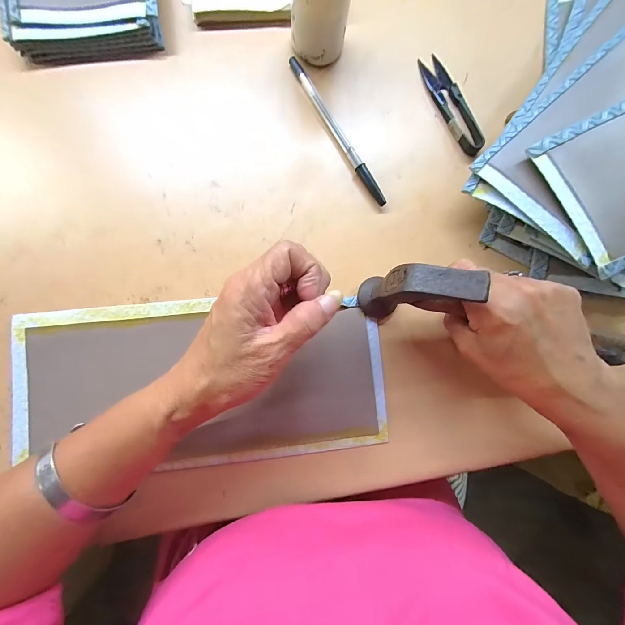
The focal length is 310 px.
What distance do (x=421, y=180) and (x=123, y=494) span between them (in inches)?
12.28

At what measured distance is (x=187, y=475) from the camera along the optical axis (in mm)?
223

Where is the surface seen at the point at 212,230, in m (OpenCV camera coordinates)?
(-0.082, -0.068, 0.254)

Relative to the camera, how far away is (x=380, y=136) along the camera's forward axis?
0.889ft

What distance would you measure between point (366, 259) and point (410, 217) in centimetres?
5.3

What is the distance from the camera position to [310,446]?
24.1 cm

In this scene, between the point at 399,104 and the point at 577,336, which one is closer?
the point at 577,336

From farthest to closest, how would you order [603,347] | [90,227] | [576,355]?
[90,227], [603,347], [576,355]

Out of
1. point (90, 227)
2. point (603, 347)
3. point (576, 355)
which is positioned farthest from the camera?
point (90, 227)

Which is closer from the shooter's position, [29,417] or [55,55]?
[29,417]

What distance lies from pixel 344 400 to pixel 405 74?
292 millimetres

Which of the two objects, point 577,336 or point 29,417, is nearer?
point 577,336

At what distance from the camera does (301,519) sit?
0.215 meters

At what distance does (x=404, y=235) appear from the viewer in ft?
0.856

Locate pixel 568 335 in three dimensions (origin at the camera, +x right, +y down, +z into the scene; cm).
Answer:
(15.5, 1.4, 18.6)

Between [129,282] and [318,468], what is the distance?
21.2cm

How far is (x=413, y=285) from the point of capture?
189mm

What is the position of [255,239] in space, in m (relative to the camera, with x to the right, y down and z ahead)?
(-0.047, -0.060, 0.255)

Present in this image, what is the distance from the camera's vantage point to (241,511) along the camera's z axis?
0.761 feet

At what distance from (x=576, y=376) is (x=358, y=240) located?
17.3 cm

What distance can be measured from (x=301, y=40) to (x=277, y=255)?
21.5 cm

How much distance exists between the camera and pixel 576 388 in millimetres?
183

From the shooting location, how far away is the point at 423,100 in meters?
0.274
